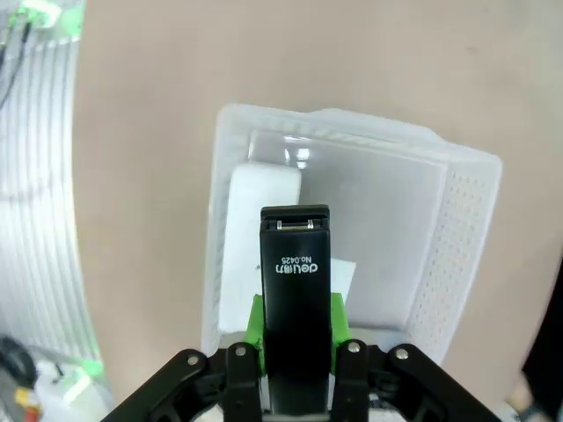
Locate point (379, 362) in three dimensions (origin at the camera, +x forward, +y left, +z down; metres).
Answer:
(0.107, -0.036, 0.054)

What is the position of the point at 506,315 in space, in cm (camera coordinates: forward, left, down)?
(31.0, -27.5, 11.8)

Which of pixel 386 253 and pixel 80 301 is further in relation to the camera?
pixel 80 301

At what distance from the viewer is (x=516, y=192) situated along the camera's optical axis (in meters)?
0.277

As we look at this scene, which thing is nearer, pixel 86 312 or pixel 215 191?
pixel 215 191

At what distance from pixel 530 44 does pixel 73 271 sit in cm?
73.9

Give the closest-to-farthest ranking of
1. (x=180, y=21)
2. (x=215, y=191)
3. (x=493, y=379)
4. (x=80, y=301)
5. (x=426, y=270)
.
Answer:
(x=215, y=191) < (x=180, y=21) < (x=426, y=270) < (x=493, y=379) < (x=80, y=301)

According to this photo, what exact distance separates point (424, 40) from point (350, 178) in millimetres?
155

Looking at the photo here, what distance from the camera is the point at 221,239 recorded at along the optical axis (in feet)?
0.746

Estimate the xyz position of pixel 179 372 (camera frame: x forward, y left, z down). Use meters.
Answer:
(0.100, 0.037, 0.055)

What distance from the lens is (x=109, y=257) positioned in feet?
1.013

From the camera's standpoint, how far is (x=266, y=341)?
125 millimetres

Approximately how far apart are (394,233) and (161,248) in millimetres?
229

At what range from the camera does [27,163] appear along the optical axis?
0.429 metres

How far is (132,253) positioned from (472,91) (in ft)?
1.256

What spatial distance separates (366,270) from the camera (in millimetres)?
301

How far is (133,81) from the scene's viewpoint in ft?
0.873

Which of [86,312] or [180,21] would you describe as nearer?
[180,21]

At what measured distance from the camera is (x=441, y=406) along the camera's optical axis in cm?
7.8

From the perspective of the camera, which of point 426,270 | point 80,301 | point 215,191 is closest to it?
point 215,191

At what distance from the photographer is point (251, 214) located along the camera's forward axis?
21.9 centimetres

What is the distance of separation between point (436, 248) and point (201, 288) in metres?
0.235

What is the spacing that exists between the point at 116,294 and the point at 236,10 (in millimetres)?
319
